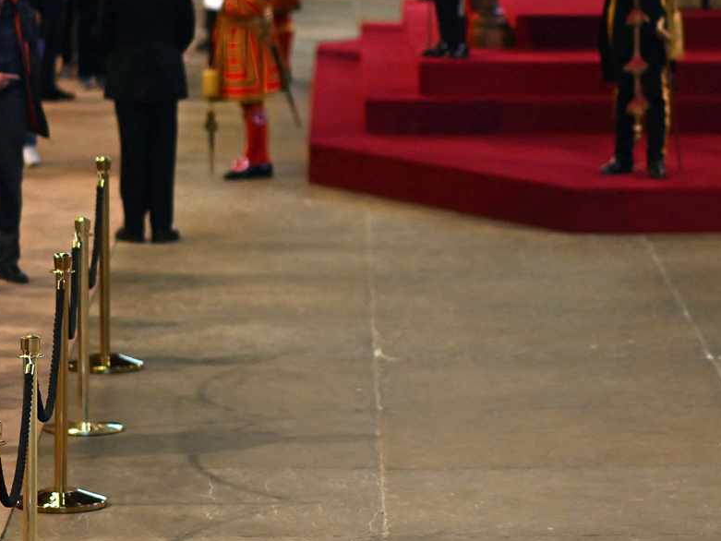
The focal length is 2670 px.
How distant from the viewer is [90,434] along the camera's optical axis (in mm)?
10874

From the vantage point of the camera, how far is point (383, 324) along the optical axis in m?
12.9

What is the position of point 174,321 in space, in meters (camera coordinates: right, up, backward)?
(-0.90, -0.25, -12.90)

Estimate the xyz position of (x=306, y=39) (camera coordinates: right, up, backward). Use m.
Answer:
(-0.49, 2.06, -23.71)

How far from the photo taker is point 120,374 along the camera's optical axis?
11.9m

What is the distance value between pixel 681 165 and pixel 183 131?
4.59 m

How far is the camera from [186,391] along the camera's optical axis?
11.6 metres

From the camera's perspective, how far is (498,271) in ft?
46.0

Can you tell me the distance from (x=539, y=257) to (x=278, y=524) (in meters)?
5.01

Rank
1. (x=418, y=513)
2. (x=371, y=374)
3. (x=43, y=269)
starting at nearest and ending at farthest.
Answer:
(x=418, y=513)
(x=371, y=374)
(x=43, y=269)

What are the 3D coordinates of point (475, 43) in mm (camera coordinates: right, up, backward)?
(772, 1516, -17812)

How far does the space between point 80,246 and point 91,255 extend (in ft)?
4.89

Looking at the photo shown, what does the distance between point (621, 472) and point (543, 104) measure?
6861mm

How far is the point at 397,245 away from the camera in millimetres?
14792

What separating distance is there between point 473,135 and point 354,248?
8.26ft

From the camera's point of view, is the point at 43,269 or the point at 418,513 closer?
the point at 418,513

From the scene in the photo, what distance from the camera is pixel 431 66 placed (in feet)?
56.3

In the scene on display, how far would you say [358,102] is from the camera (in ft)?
60.4

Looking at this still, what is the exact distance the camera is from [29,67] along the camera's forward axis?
1328 cm

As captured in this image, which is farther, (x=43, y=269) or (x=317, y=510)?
(x=43, y=269)

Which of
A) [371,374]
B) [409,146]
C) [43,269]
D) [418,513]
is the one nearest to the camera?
[418,513]

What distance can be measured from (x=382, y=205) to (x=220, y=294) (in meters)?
2.69

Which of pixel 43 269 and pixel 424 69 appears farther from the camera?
pixel 424 69
